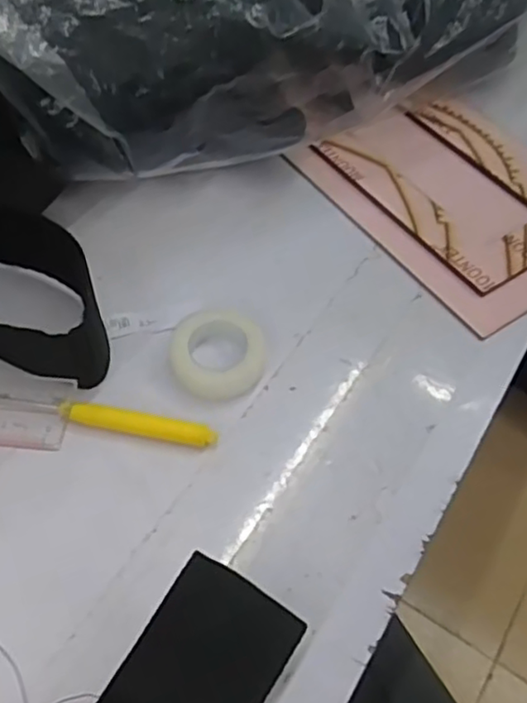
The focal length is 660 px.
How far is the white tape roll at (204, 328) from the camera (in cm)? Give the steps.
Opposite edges: (168, 352), (267, 352)
Physical span ≈ 5.1 cm
Span in pixels = 267 − 168 = 99 px
Distance = focal length × physical span / span in pixels = 660 × 5.1 / 99 = 34.0 cm
